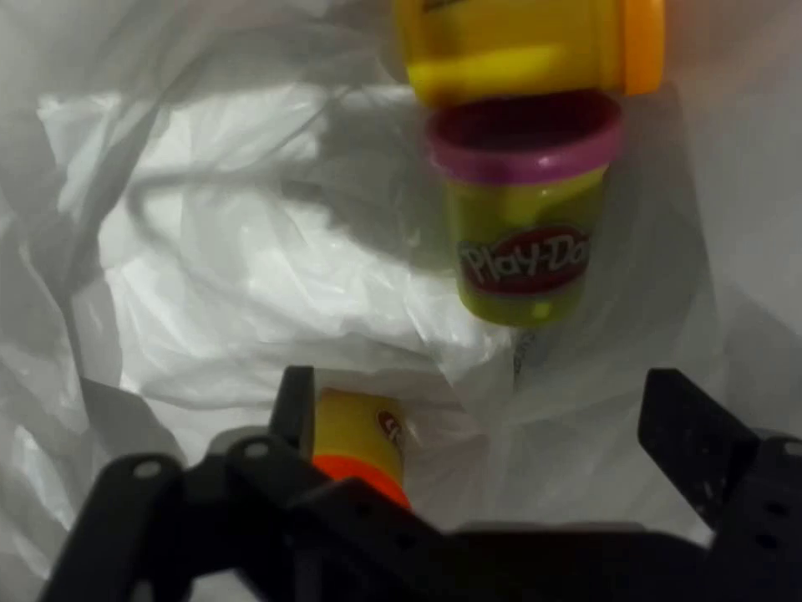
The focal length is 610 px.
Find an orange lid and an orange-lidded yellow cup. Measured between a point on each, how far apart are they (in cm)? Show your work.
Orange lid: at (638, 55), depth ~ 13.3 cm
Orange-lidded yellow cup: at (489, 48), depth ~ 14.1 cm
Gap in the image plane ~ 3.1 cm
Depth gap = 14.1 - 13.3 = 0.8 cm
Total distance = sqrt(gap in the image plane**2 + depth gap**2) = sqrt(3.1**2 + 0.8**2) = 3.2 cm
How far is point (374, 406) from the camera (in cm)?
23.3
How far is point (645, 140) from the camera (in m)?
0.17
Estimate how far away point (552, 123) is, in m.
0.15
